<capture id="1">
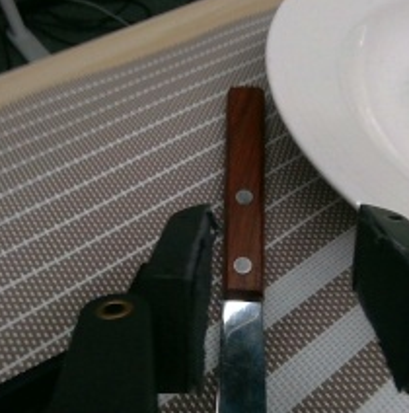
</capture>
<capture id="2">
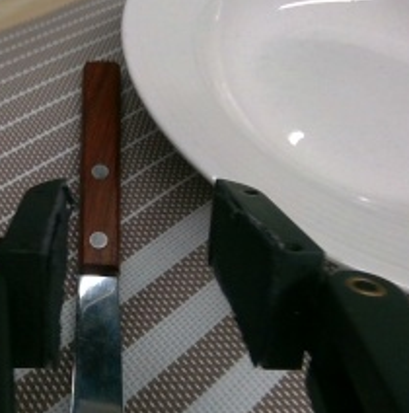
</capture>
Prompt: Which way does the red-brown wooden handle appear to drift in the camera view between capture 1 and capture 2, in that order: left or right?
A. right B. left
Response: B. left

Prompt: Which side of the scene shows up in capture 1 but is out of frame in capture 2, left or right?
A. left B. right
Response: A. left

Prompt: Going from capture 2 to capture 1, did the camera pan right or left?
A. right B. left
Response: B. left

